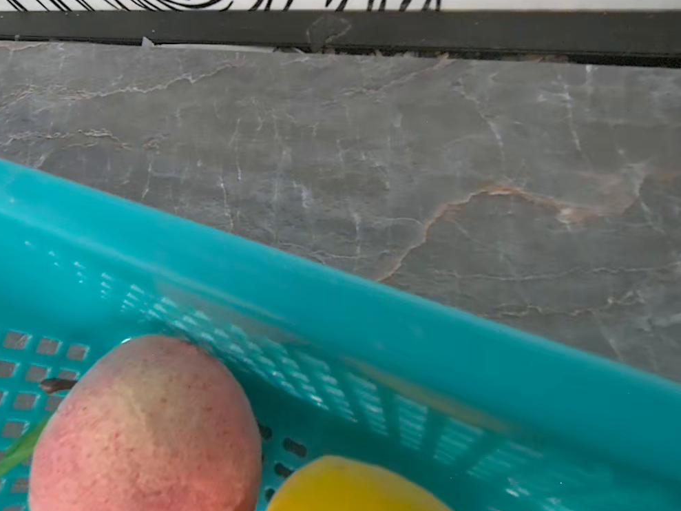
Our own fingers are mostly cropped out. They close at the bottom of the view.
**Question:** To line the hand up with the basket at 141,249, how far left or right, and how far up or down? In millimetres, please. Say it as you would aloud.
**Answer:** left by thirty-seven millimetres, then up by thirty-nine millimetres

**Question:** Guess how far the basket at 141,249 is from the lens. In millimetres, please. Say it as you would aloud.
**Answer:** one hundred two millimetres

